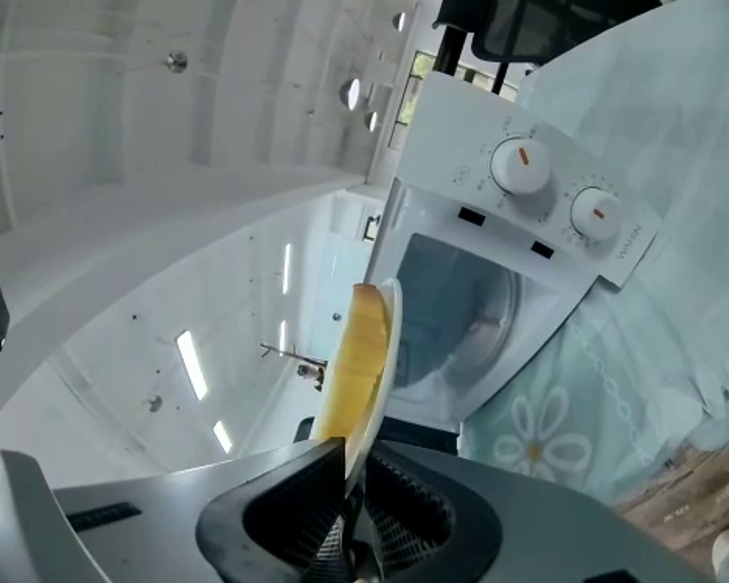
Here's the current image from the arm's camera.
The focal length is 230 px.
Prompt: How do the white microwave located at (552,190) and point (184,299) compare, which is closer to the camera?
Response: The white microwave located at (552,190).

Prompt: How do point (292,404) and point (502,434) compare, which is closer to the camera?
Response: Point (502,434).

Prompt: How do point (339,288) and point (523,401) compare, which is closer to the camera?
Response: Point (523,401).

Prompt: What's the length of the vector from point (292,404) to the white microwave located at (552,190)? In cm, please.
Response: 561 centimetres.

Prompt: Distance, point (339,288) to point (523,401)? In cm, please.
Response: 518 centimetres.

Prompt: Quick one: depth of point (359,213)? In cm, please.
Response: 502 centimetres.

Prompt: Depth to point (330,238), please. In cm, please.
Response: 517 centimetres.

